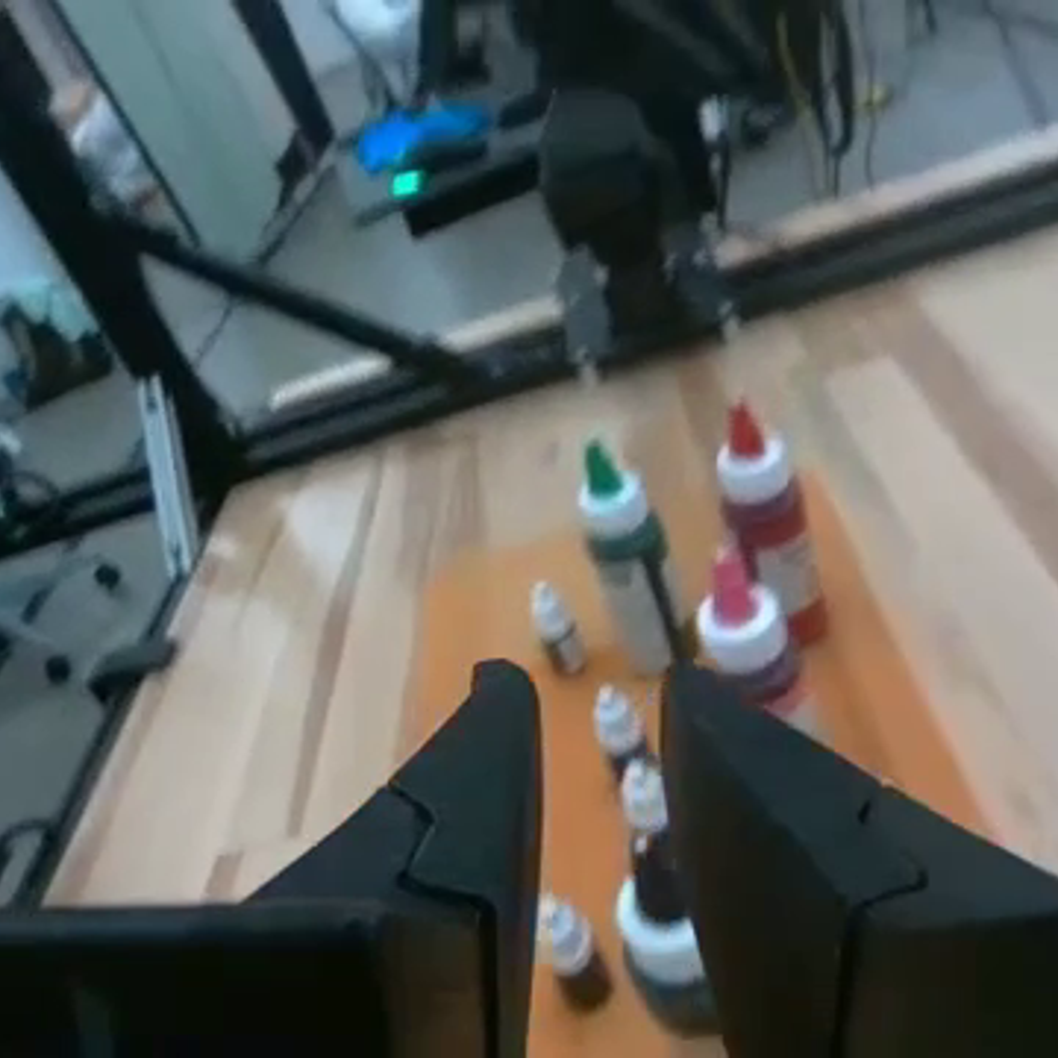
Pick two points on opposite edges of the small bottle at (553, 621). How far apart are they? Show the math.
True size ≈ 5.0 cm
Opposite edges: (538, 582), (575, 675)
Apparent size = √((575 − 538)² + (675 − 582)²) = 100 px
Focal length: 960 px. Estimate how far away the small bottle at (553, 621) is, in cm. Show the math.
Depth = focal length × true size ÷ apparent size = 960 × 5.0 ÷ 100 = 48.0 cm
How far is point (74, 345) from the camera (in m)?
4.016
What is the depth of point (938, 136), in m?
3.071
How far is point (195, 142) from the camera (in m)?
4.644
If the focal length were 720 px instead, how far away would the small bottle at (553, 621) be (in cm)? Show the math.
Depth = focal length × true size ÷ apparent size = 720 × 5.0 ÷ 100 = 36.0 cm
